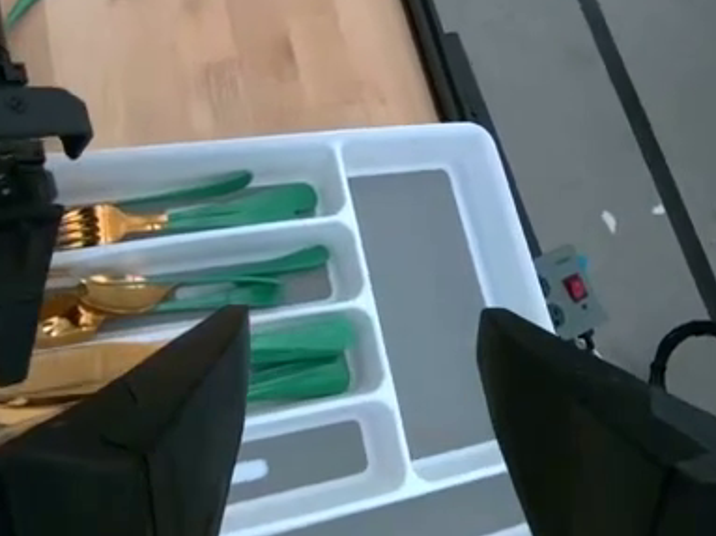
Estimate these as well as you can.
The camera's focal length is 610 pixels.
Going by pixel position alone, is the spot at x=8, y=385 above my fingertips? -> No.
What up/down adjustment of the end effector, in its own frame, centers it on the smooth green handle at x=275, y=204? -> Go 3.3 in down.
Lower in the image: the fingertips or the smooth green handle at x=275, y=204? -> The fingertips are lower in the image.
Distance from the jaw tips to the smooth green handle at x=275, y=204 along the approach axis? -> 12.5 in.
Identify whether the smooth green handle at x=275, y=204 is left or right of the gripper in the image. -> The answer is left.
